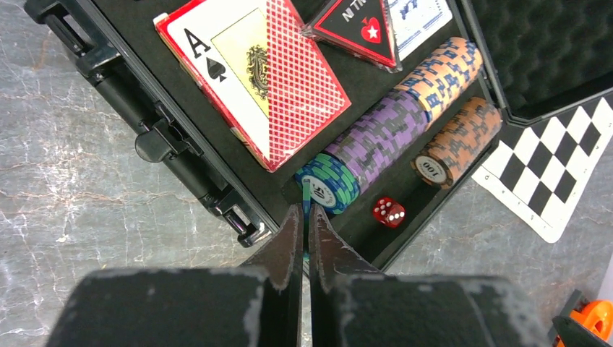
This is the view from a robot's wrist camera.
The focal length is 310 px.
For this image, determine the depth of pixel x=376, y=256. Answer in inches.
Maybe 9.1 in.
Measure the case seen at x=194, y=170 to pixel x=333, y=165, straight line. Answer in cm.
Looks like 8.9 cm.
